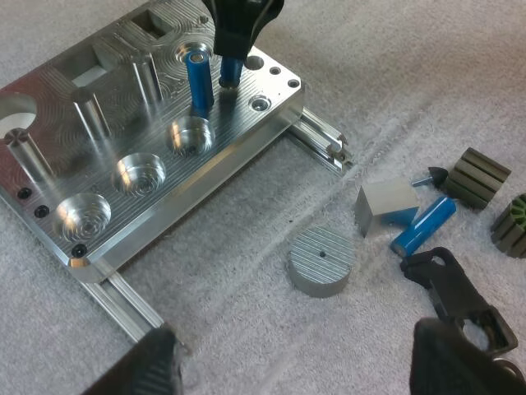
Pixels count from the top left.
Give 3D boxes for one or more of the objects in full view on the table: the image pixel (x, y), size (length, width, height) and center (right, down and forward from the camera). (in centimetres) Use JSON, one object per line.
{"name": "black plastic bracket", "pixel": [454, 299], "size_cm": [9.3, 4.1, 1.7], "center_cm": [14.9, 8.1, 38.3]}
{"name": "silver metal cube", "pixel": [393, 202], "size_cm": [4.3, 3.2, 3.8], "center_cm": [10.0, 1.1, 41.4]}

